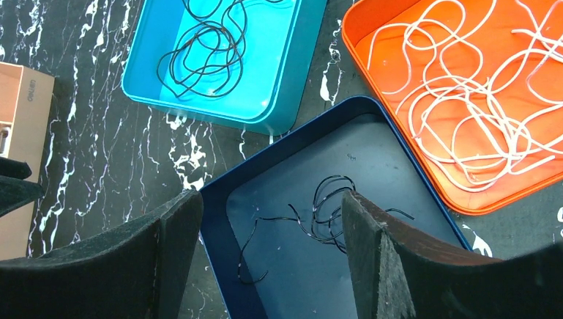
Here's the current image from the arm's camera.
- closest to lens, pixel (371,162) or pixel (127,234): pixel (127,234)
- pixel (345,139) → pixel (545,196) length (inches): 6
- pixel (337,23) depth (inches): 13
- nearest pick (pixel (345,139), pixel (203,27)): pixel (345,139)
- pixel (545,196) depth from viewpoint (inches): 9
- viewer distance to pixel (316,262) (inches): 11
- pixel (371,162) / pixel (203,27) distance (inches): 10
- pixel (337,23) ↔ pixel (316,262) distance (inches): 9
